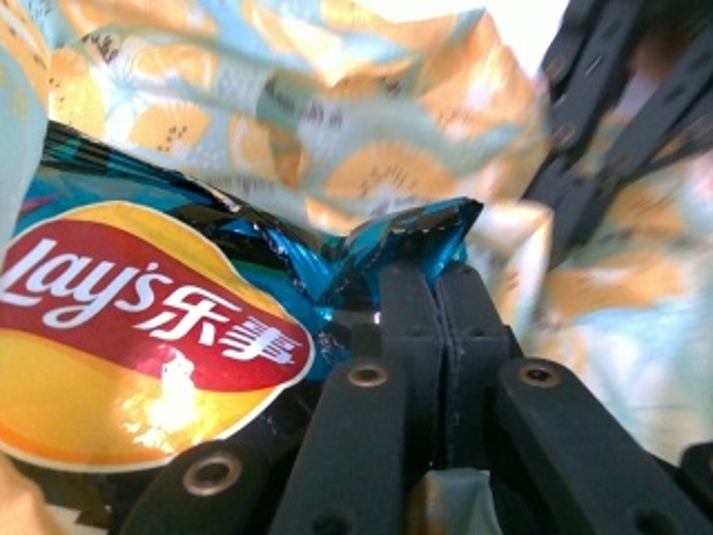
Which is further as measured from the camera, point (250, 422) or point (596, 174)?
point (596, 174)

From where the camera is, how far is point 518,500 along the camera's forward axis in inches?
2.72

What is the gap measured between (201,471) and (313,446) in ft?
0.046

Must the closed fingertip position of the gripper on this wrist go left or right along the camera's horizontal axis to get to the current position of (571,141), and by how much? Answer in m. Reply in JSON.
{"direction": "right", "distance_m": 0.058}

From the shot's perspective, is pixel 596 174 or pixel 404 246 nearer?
pixel 404 246

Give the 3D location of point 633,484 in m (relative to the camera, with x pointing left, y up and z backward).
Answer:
(-0.030, -0.024, -0.051)

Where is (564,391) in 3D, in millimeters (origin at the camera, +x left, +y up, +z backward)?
(-30, -18, -68)

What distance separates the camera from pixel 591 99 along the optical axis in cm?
15.6

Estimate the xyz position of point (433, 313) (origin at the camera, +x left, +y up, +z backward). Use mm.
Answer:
(-14, -8, -88)

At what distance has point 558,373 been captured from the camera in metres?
0.072

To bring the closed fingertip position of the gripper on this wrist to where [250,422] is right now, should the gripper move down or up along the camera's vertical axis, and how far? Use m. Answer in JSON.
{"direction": "down", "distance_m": 0.021}

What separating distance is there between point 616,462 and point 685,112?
12.7 cm

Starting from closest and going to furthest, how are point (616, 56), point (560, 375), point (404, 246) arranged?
point (560, 375)
point (404, 246)
point (616, 56)

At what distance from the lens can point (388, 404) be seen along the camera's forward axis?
66 mm

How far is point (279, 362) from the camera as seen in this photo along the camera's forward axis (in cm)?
9.7

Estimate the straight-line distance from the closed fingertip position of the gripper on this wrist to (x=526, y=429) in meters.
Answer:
0.053

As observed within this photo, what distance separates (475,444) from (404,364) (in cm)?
1.9

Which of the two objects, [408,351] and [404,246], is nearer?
[408,351]

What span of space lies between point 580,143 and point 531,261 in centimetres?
4.4

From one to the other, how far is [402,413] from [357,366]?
0.012 meters

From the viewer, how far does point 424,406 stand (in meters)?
0.081

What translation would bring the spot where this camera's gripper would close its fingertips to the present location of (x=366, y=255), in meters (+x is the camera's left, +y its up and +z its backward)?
(0.013, 0.010, -0.001)

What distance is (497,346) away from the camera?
0.079m

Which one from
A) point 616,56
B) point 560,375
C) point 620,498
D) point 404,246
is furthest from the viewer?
point 616,56

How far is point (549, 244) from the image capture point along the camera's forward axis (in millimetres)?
161

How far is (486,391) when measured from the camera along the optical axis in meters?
0.079
